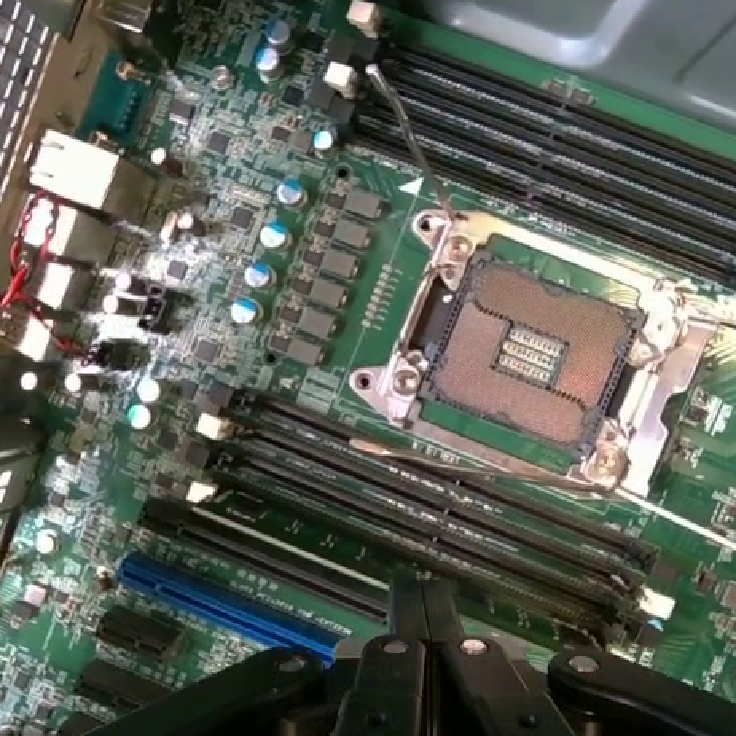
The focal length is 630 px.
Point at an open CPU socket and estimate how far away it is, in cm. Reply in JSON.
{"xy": [534, 349], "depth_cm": 20.7}
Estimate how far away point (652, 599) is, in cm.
18.9
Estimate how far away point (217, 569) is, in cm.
21.5
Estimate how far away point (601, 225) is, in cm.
20.0
